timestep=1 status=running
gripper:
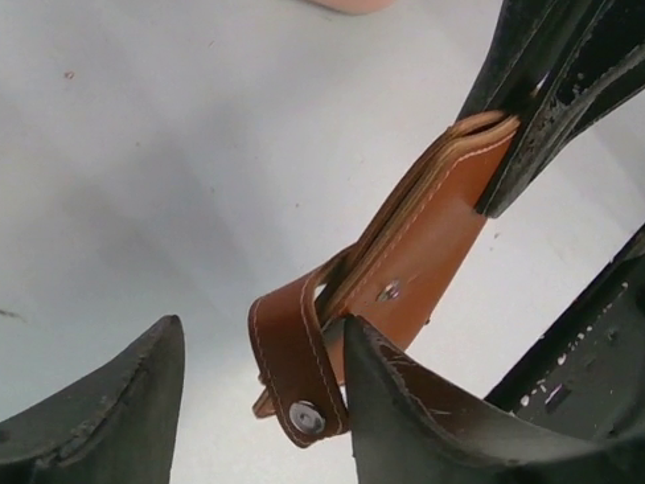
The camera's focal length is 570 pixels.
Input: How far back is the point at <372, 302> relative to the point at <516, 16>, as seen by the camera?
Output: ~0.022 m
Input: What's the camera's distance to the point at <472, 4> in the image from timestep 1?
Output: ~0.367 m
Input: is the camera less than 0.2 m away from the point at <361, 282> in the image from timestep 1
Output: yes
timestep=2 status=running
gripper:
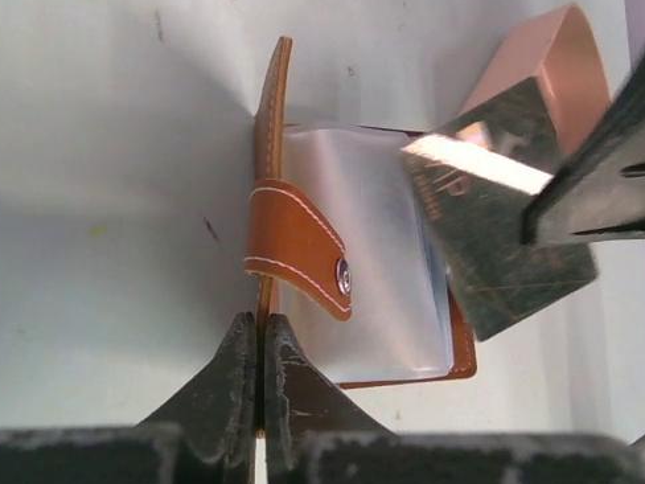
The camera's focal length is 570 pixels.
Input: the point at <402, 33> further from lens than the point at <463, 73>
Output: no
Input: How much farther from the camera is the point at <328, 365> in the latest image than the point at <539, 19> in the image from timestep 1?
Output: 0.078 m
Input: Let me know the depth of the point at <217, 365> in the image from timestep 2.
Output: ~0.105 m
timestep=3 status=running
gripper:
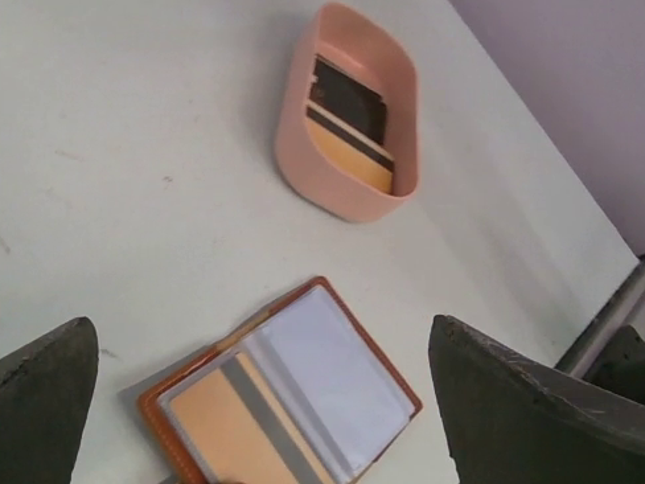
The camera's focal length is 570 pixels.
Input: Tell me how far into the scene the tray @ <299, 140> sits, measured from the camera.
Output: ~0.366 m
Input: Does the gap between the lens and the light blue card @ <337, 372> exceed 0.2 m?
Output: yes
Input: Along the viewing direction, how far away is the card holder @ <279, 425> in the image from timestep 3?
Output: ~0.286 m
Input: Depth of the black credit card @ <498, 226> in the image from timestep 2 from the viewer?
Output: ~0.211 m
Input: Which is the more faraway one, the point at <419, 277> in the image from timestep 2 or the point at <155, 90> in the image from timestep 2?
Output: the point at <419, 277> in the image from timestep 2
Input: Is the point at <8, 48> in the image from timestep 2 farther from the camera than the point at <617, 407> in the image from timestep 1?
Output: no
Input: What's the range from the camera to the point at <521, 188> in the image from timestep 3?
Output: ~0.598 m
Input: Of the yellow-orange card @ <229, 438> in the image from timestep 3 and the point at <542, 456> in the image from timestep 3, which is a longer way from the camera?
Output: the yellow-orange card @ <229, 438> in the image from timestep 3
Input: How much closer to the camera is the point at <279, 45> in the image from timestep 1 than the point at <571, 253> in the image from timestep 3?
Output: 0.287 m
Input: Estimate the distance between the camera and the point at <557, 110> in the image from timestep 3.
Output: ~0.759 m
